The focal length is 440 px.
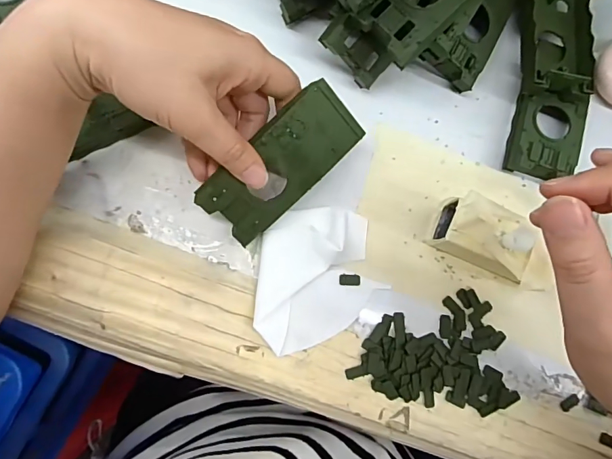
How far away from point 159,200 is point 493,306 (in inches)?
9.47

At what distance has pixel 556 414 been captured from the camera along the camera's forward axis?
29.9 cm

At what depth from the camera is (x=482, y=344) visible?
300 millimetres

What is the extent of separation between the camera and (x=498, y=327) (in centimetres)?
30.4

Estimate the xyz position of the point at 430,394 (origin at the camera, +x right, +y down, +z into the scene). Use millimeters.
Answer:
(83, 110, 291)

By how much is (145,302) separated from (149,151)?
100mm

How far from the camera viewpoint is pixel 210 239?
29.1 centimetres

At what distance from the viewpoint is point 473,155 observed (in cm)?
31.8

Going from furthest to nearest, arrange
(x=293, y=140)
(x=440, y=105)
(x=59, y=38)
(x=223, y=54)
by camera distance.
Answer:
(x=440, y=105)
(x=293, y=140)
(x=223, y=54)
(x=59, y=38)

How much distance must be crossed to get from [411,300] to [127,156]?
21.6cm

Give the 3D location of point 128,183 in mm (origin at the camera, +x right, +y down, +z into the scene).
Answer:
(-118, -30, 290)

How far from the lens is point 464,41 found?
0.302 metres

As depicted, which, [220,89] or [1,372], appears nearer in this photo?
[220,89]

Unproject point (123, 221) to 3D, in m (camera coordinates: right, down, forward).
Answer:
(-0.121, -0.006, 0.288)

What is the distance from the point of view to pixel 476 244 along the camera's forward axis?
0.274 meters

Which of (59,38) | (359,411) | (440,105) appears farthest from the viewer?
(440,105)

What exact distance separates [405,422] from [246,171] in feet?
0.634

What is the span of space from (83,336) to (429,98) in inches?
11.43

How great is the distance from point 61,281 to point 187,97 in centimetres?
15.0

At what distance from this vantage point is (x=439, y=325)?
300 millimetres

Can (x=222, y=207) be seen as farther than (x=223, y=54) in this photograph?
Yes

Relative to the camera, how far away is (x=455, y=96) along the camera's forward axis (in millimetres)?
324

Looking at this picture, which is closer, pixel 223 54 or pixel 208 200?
pixel 223 54
